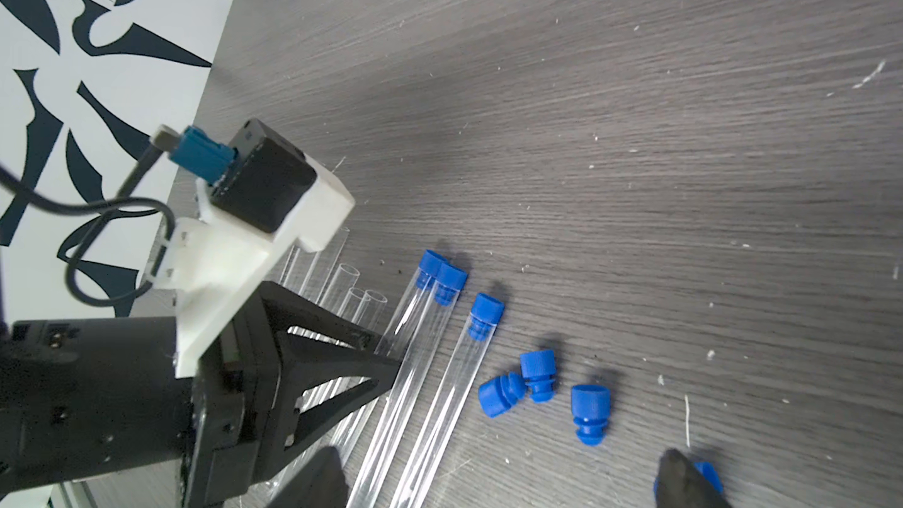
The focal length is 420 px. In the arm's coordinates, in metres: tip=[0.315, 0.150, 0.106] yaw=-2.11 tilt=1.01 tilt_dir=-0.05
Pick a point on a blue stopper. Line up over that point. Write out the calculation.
Blue stopper: at (590, 397)
Spot straight below the gripper: (660, 442)
Offset right in the image ≈ -0.022 m
Offset up in the image ≈ 0.016 m
Image right, in the arm's axes = (cos(yaw), sin(yaw)) = (cos(-2.11), sin(-2.11)) = (-0.513, -0.858)
Image up, in the arm's axes = (-sin(yaw), cos(yaw)) = (0.858, -0.513)
Move = offset right × image right + offset up × image up = -0.022 × (-0.513, -0.858) + 0.016 × (0.858, -0.513) = (0.025, 0.011) m
New position = tip + move = (0.315, 0.150) + (0.025, 0.011) = (0.340, 0.161) m
Length of the move = √(0.025² + 0.011²) = 0.027 m
Lined up already (within 0.02 m)? 0.027 ≥ 0.02, so no
